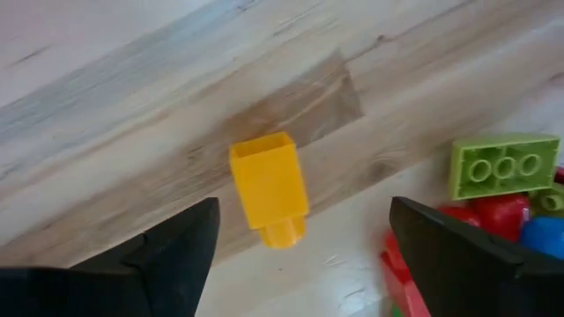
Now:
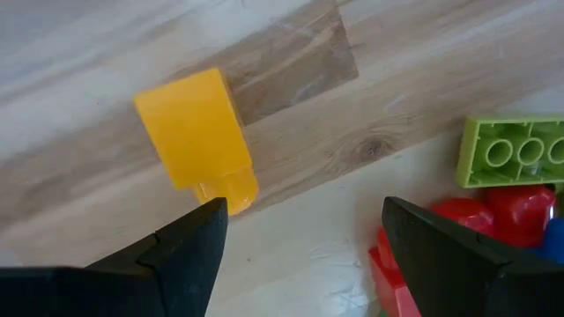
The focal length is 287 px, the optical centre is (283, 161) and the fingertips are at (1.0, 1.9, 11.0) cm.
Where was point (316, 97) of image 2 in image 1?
[331, 134]
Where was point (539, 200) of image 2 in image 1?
[516, 205]
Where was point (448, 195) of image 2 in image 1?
[443, 205]
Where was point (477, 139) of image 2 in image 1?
[461, 162]
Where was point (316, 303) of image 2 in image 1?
[337, 302]
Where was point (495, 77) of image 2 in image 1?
[475, 108]
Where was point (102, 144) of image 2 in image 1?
[158, 184]
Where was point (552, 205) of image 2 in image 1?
[526, 209]
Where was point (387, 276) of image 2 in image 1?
[397, 275]
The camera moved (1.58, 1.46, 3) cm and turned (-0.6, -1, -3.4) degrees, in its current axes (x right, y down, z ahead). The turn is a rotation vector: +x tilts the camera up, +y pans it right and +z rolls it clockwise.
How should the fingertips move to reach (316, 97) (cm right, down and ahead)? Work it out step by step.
In image 1: (331, 134)
Lens distortion: small
Corrected for the turn = (331, 134) rotated by (0.6, 1, 3.4) degrees = (338, 134)
Shift in y = 134 - 97 = 37 px
Pixels from centre = 134 - 161 = -27 px
Depth = (focal length * move down - pixels from centre * move ahead) / shift = (287 * 1.46 - (-27) * 3) / 37 = (419.02 - (-81)) / 37 = 500.02 / 37 = 13.5 cm
Right of the camera = (x - centre x) * depth / focal length = (316 - 283) * 13.5 / 287 = 1.6 cm
Down from the camera = (y - centre y) * depth / focal length = (97 - 161) * 13.5 / 287 = -3.0 cm
From the fingertips = (right, down, depth) - fingertips = (1.6, -3.0, 13.5) - (1.0, 1.9, 11.0) = (0.6, -4.9, 2.5) cm
If I closed now, would that point be between the fingertips? no
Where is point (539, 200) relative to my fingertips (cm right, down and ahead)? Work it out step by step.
In image 1: (516, 205)
Lens distortion: small
Corrected for the turn = (516, 205) rotated by (0.6, 1, 3.4) degrees = (521, 217)
Shift in x = 521 - 539 = -18 px
Pixels from centre = 521 - 283 = 238 px
Depth = (focal length * move right - pixels from centre * move ahead) / shift = (287 * 1.58 - 238 * 3) / (-18) = (453.46 - 714) / (-18) = -260.54 / (-18) = 14.5 cm
Right of the camera: about 13.1 cm
Down from the camera: about 2.0 cm
From the fingertips = (right, down, depth) - fingertips = (13.1, 2.0, 14.5) - (1.0, 1.9, 11.0) = (12.1, 0.1, 3.5) cm
If I closed now, would that point be between the fingertips? no
